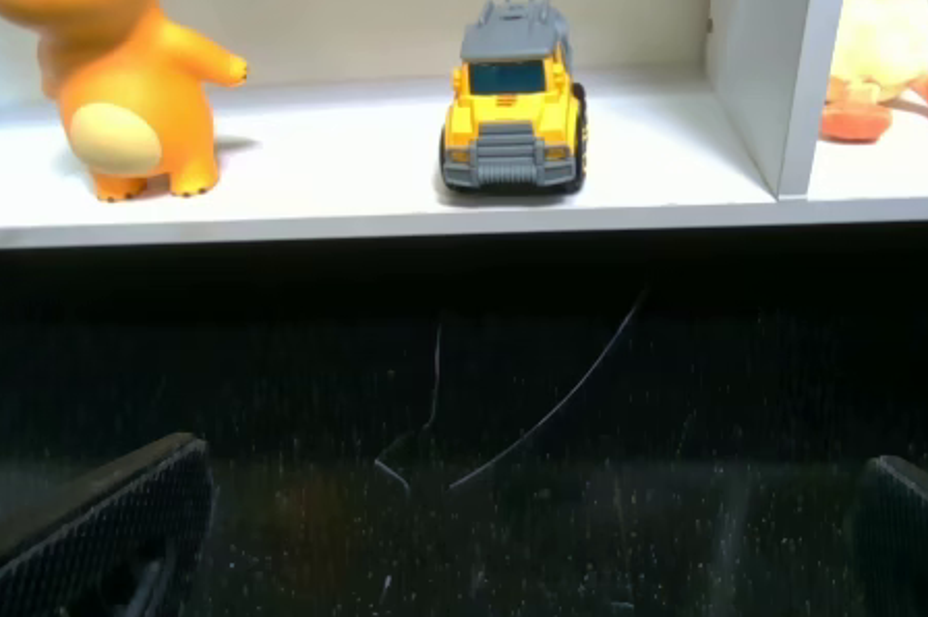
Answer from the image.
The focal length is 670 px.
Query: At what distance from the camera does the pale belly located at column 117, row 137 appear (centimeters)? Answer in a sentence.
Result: The camera is separated from the pale belly located at column 117, row 137 by 30.5 cm.
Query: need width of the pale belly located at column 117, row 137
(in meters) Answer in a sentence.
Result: To fit around the pale belly located at column 117, row 137, the fingers should spread 0.040 m.
